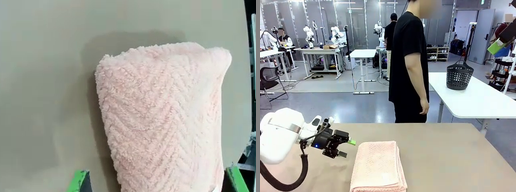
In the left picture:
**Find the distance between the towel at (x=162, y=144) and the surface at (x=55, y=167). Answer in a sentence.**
Taking depth into account, the towel at (x=162, y=144) and the surface at (x=55, y=167) are 85 millimetres apart.

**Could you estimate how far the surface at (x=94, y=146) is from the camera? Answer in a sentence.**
The depth of the surface at (x=94, y=146) is 202 millimetres.

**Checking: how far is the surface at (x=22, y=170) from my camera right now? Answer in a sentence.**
The camera is separated from the surface at (x=22, y=170) by 148 millimetres.

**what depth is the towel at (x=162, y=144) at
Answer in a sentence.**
The z-distance from the camera to the towel at (x=162, y=144) is 183 millimetres.

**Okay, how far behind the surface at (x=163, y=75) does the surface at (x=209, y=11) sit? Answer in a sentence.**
Seen from the camera, the surface at (x=209, y=11) lies further off than the surface at (x=163, y=75) by about 239 millimetres.

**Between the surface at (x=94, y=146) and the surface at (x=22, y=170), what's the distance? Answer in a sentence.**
Going straight from the surface at (x=94, y=146) to the surface at (x=22, y=170) covers 70 millimetres.

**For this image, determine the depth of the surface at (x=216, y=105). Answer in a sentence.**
The surface at (x=216, y=105) is at a depth of 292 millimetres.

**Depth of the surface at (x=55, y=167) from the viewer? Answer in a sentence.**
The camera is separated from the surface at (x=55, y=167) by 170 millimetres.

